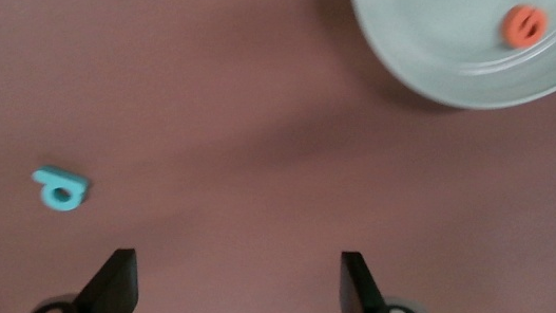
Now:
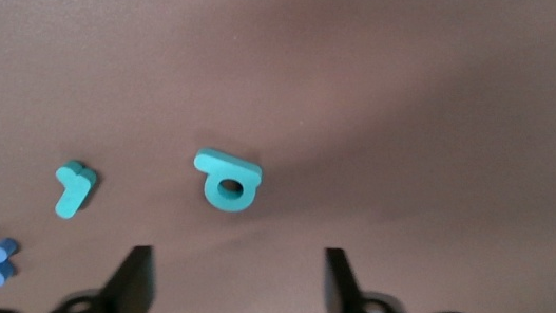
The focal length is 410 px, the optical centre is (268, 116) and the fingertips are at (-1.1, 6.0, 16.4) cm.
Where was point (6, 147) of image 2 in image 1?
out of view
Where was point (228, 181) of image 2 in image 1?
[60, 189]
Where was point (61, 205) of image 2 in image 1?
out of view
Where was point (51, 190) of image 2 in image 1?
out of view
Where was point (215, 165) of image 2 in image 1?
[51, 178]
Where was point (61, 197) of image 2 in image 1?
out of view
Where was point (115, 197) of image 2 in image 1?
out of view
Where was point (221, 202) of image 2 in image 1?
[53, 204]
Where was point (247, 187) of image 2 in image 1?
[74, 194]
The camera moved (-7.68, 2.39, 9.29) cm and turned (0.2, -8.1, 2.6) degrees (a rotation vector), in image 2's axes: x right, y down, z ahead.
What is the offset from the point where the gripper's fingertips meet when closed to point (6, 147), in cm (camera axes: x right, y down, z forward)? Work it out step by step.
Match in image 1: out of view, so can't triangulate
Estimated depth ≈ 18.8 cm
Right of the camera ≈ -12.2 cm
Down from the camera ≈ 1.4 cm
From the fingertips = (right, down, depth) − fingertips = (-12.2, 1.4, 18.8) − (-1.1, 6.0, 16.4) = (-11.1, -4.6, 2.4) cm
Between the fingers? no
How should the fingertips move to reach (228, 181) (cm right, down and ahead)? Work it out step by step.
Match in image 1: (60, 189)
Lens distortion: small
Without the rotation = (60, 189) rotated by (-0.2, 8.1, -2.6) degrees = (132, 194)
Shift in x = 132 − 228 = -96 px
Pixels from centre = 132 − 268 = -136 px
Depth = (focal length × move right − pixels from centre × move ahead) ÷ shift = (410 × (-7.68) − (-136) × 9.29) ÷ (-96) = (-3148.8 − (-1263.44)) ÷ (-96) = -1885.36 ÷ (-96) = 19.6 cm
Right of the camera = (x − centre x) × depth ÷ focal length = (228 − 268) × 19.6 ÷ 410 = -1.9 cm
Down from the camera = (y − centre y) × depth ÷ focal length = (181 − 116) × 19.6 ÷ 410 = 3.1 cm
From the fingertips = (right, down, depth) − fingertips = (-1.9, 3.1, 19.6) − (-1.1, 6.0, 16.4) = (-0.8, -2.9, 3.2) cm
Between the fingers? no
